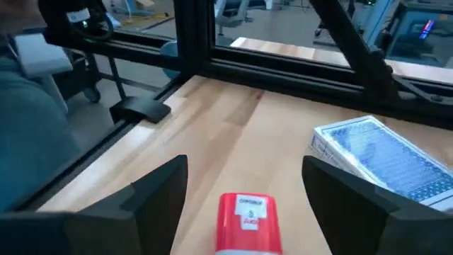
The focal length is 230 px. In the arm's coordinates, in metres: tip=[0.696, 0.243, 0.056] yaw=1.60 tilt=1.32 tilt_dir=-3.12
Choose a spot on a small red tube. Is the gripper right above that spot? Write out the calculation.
Small red tube: at (247, 221)
Spot straight below the gripper: (245, 197)
Gap right in the image ≈ 0.001 m
Gap up in the image ≈ -0.013 m
Image right, in the arm's axes = (cos(yaw), sin(yaw)) = (cos(1.60), sin(1.60)) = (-0.029, 1.000)
Image up, in the arm's axes = (-sin(yaw), cos(yaw)) = (-1.000, -0.029)
Move = gap right × image right + gap up × image up = 0.001 × (-0.029, 1.000) + (-0.013) × (-1.000, -0.029) = (0.013, 0.001) m
New position = tip + move = (0.696, 0.243) + (0.013, 0.001) = (0.709, 0.244) m
Length of the move = √(0.013² + 0.001²) = 0.013 m
Lined up (within 0.02 m)? 0.013 < 0.02, so yes
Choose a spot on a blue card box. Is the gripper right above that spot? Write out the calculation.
Blue card box: at (379, 157)
Spot straight below the gripper: (245, 197)
Gap right in the image ≈ 0.105 m
Gap up in the image ≈ 0.048 m
Image right, in the arm's axes = (cos(yaw), sin(yaw)) = (cos(1.60), sin(1.60)) = (-0.029, 1.000)
Image up, in the arm's axes = (-sin(yaw), cos(yaw)) = (-1.000, -0.029)
Move = gap right × image right + gap up × image up = 0.105 × (-0.029, 1.000) + 0.048 × (-1.000, -0.029) = (-0.051, 0.104) m
New position = tip + move = (0.696, 0.243) + (-0.051, 0.104) = (0.645, 0.347) m
Length of the move = √((-0.051)² + 0.104²) = 0.116 m
Lined up (within 0.02 m)? 0.116 ≥ 0.02, so no
